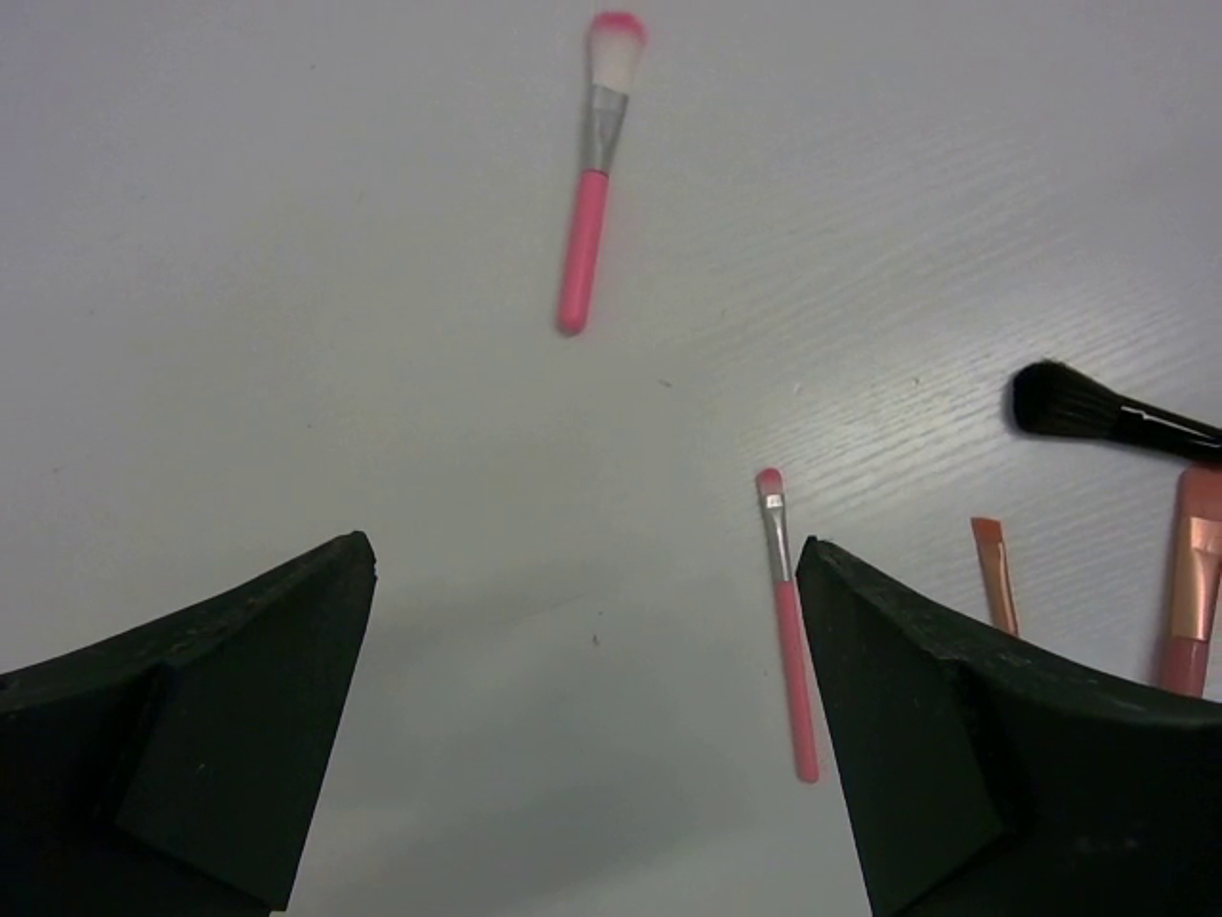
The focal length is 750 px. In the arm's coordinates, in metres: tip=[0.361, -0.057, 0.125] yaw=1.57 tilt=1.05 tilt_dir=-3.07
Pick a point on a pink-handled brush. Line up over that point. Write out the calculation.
Pink-handled brush: pixel (594, 191)
Spot straight below the gripper: (640, 568)
Error right in the picture ≈ -0.013 m
Error up in the picture ≈ 0.135 m
Picture right, in the arm's axes = (cos(yaw), sin(yaw)) = (cos(1.57), sin(1.57)) = (0.001, 1.000)
Picture up, in the arm's axes = (-sin(yaw), cos(yaw)) = (-1.000, 0.001)
Move = error right * picture right + error up * picture up = -0.013 * (0.001, 1.000) + 0.135 * (-1.000, 0.001) = (-0.135, -0.013) m
New position = tip + move = (0.361, -0.057) + (-0.135, -0.013) = (0.226, -0.070) m
Distance to move = sqrt((-0.135)^2 + (-0.013)^2) = 0.136 m
Lined up before moving (within 0.02 m)? 0.136 >= 0.02, so no
